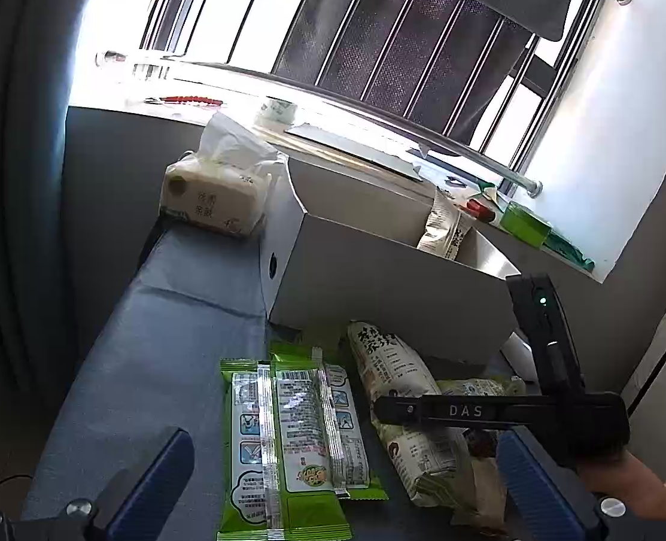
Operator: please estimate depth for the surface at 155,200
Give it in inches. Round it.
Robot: Roughly 22 inches.
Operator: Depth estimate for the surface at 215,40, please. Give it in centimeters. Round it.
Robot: 81 centimeters, roughly.
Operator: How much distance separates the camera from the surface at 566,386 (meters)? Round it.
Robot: 0.16 meters.
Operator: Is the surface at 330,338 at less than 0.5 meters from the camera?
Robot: Yep.
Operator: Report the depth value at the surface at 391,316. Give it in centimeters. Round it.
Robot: That's 37 centimeters.
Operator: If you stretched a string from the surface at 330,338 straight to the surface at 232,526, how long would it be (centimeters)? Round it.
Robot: Somewhere around 21 centimeters.
